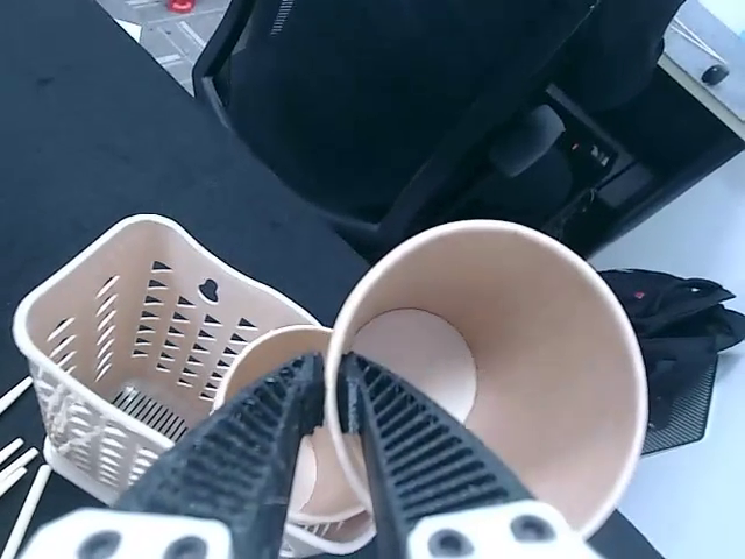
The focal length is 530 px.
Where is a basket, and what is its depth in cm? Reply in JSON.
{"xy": [130, 337], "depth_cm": 30.2}
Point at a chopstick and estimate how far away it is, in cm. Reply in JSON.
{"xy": [42, 476], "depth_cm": 28.8}
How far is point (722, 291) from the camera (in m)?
1.188
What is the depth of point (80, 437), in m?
0.236
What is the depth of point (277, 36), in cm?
67.6
